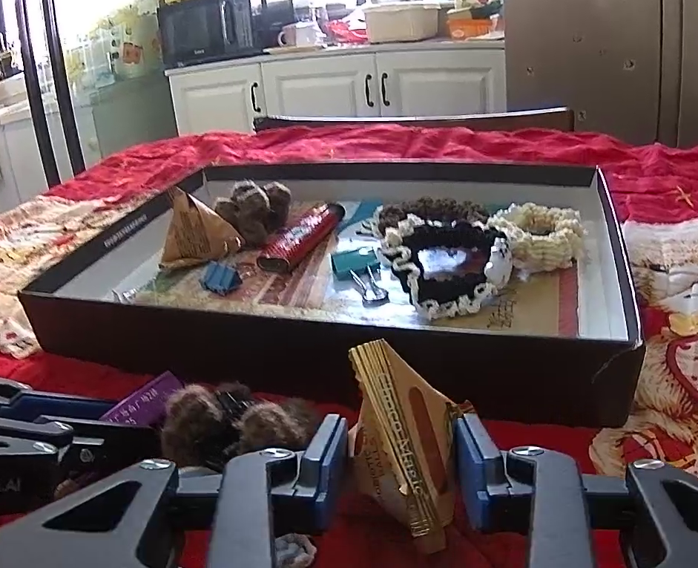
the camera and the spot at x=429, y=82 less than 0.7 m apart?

Nope.

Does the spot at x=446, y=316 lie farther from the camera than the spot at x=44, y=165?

Nope.

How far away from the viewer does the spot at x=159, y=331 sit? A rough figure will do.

Approx. 0.25 m.

